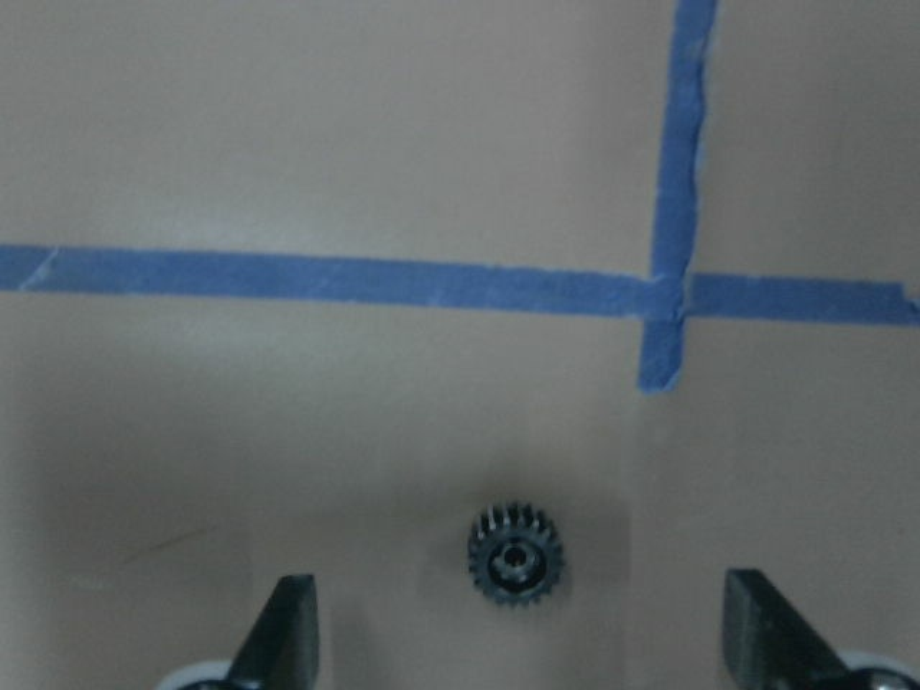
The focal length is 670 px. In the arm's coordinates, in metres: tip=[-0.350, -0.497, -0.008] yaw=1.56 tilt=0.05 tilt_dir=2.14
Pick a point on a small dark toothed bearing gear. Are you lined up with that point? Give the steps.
Small dark toothed bearing gear: at (513, 555)
Spot straight below the gripper: (515, 586)
Offset right in the picture: about -0.001 m
Offset up in the picture: about 0.010 m
Picture right, in the arm's axes = (cos(yaw), sin(yaw)) = (cos(1.56), sin(1.56)) = (0.011, 1.000)
Picture up, in the arm's axes = (-sin(yaw), cos(yaw)) = (-1.000, 0.011)
Move = offset right * picture right + offset up * picture up = -0.001 * (0.011, 1.000) + 0.010 * (-1.000, 0.011) = (-0.010, -0.001) m
Target = tip + move = (-0.350, -0.497) + (-0.010, -0.001) = (-0.360, -0.498) m
Distance to move = sqrt((-0.010)^2 + (-0.001)^2) = 0.010 m
Lined up (within 0.02 m)? 0.010 < 0.02, so yes
